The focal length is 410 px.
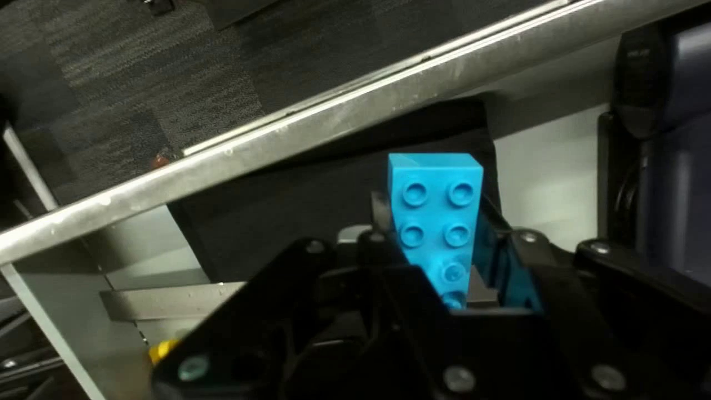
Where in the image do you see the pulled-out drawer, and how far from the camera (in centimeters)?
(333, 119), 19.2 centimeters

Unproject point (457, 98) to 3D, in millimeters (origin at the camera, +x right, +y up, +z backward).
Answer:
(49, 51, -199)

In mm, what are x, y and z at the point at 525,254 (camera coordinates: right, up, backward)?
(49, -16, -119)

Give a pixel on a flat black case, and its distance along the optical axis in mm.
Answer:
[311,216], 251 mm

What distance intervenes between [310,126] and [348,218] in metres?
0.069

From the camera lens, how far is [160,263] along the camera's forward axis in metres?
0.324

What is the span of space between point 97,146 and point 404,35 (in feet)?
3.032

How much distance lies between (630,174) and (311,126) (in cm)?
16.9

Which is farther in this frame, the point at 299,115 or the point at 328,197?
the point at 328,197

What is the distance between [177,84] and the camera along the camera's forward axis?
1097 mm

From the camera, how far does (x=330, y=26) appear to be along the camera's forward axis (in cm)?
100.3

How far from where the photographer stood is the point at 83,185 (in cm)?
123.2

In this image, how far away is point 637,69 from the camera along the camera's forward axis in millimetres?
192

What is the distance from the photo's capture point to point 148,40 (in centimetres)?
106.8

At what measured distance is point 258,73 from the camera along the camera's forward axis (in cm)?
106.1

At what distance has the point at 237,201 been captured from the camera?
0.866ft

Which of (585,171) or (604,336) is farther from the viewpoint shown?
(585,171)

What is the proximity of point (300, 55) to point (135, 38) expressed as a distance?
0.441 meters

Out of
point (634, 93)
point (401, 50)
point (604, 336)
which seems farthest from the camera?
point (401, 50)
